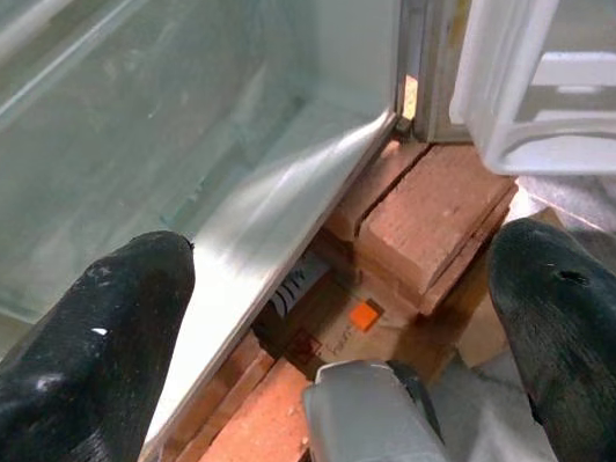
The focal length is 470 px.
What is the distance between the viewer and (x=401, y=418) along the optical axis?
27.3cm

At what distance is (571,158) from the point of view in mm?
373

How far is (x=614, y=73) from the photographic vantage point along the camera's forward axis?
305 mm

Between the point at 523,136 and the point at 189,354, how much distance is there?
1.054 feet

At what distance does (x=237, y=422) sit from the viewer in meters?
0.526

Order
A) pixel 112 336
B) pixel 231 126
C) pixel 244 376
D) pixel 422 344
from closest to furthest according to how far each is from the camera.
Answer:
pixel 112 336
pixel 231 126
pixel 244 376
pixel 422 344

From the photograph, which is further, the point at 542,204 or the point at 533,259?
the point at 542,204

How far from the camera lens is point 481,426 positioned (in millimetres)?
582

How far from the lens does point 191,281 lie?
10.3 cm

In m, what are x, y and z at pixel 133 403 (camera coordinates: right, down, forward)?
(-0.027, 0.027, 0.072)

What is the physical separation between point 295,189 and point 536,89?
0.226 meters

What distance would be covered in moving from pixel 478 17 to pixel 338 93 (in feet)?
0.578

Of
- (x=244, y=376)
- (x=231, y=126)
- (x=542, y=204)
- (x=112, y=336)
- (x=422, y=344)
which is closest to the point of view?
(x=112, y=336)

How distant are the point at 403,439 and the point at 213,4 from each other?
307 millimetres

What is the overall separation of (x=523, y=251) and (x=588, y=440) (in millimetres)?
34

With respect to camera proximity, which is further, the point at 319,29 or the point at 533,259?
the point at 319,29

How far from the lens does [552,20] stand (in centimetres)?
26.4

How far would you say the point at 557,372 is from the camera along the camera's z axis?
0.244ft

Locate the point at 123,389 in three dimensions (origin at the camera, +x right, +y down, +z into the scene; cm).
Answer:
(-2.7, 2.3, 6.8)

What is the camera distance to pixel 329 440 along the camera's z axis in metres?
0.270

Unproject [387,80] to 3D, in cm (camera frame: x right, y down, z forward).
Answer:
(7.7, -14.5, 45.1)

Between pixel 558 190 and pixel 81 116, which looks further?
pixel 558 190

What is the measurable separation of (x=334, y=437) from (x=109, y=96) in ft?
0.809
